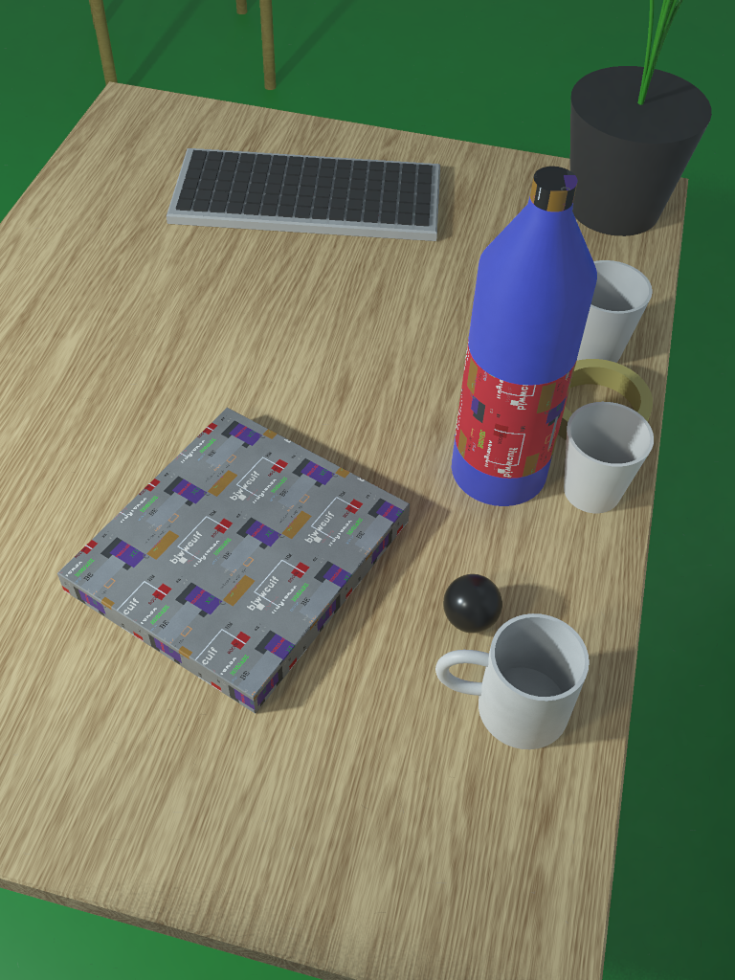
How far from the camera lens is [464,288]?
1.104 m

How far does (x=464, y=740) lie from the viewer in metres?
0.785

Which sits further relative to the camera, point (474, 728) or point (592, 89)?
point (592, 89)

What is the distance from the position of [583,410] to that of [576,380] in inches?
4.96

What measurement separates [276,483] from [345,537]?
83mm

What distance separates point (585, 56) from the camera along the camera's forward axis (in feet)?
8.827

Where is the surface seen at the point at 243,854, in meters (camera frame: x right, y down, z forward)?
(-0.087, 0.256, 0.728)

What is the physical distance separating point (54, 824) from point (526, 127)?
7.067ft

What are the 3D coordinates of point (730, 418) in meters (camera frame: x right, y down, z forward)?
(0.671, -0.132, 1.912)

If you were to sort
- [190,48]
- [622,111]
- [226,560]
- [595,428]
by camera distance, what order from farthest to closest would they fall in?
[190,48] > [622,111] > [595,428] > [226,560]

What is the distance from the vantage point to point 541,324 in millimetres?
753

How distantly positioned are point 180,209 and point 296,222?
0.130 meters

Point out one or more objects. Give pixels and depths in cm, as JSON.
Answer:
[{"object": "mug", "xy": [531, 669], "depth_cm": 81.9}, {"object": "bottle", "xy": [523, 345], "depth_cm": 77.1}]

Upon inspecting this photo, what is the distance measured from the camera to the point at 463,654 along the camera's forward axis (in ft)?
2.462

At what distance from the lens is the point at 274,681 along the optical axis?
79.6cm

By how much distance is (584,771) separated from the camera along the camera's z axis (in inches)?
30.36

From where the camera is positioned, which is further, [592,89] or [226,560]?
[592,89]

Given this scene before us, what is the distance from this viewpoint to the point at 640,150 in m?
1.056
